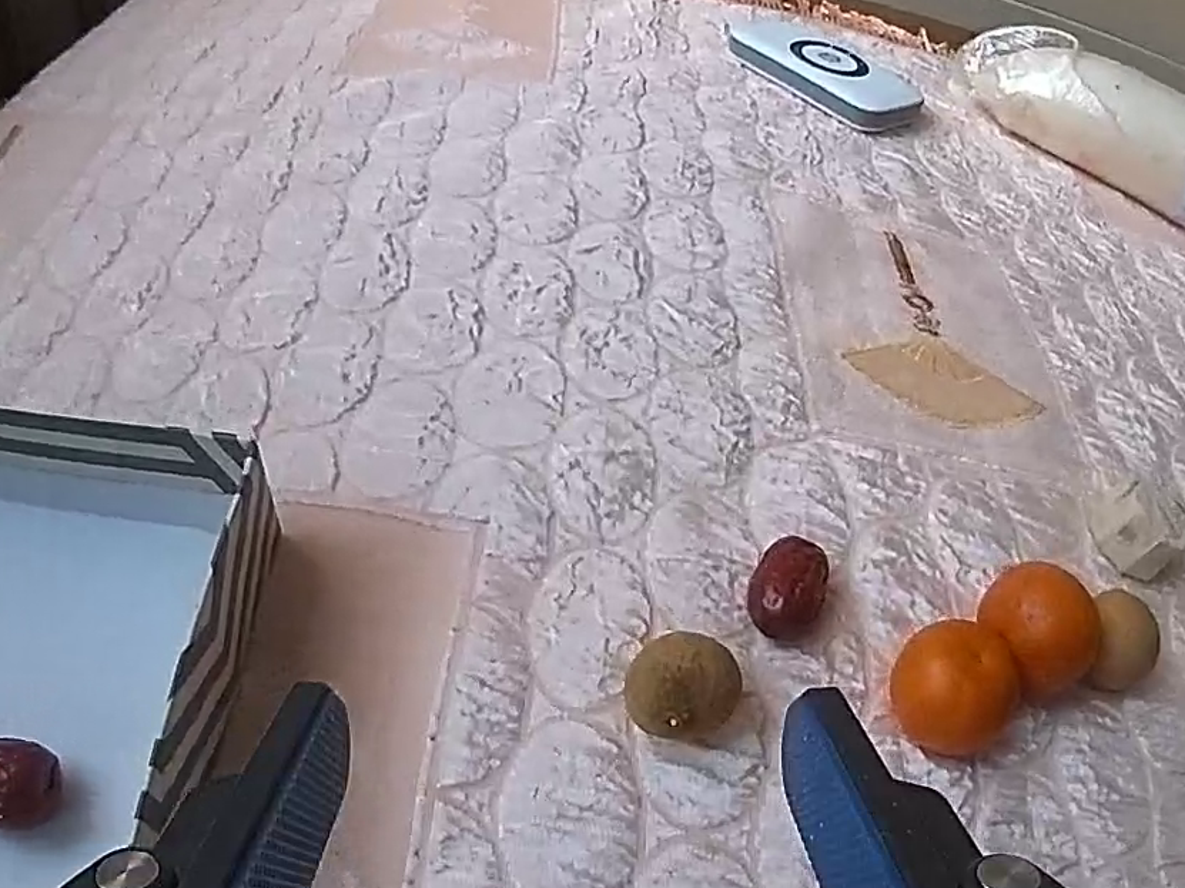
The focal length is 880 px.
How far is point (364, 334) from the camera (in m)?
0.26
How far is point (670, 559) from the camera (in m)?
0.22
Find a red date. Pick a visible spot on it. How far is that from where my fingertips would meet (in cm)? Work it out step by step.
Where the fingertips would meet: at (558, 723), depth ≈ 13.1 cm
Red date: at (790, 576), depth ≈ 20.5 cm
Ahead = object depth − fingertip depth = 20.5 − 13.1 = 7.4 cm
Right of the fingertips ≈ 5.5 cm
Down from the fingertips ≈ -1.5 cm
Straight-line distance = √(ahead² + right² + down²) = √(7.4² + 5.5² + (-1.5)²) = 9.3 cm
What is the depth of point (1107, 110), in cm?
35.2
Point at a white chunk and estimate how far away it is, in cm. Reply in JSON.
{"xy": [1131, 512], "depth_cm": 22.8}
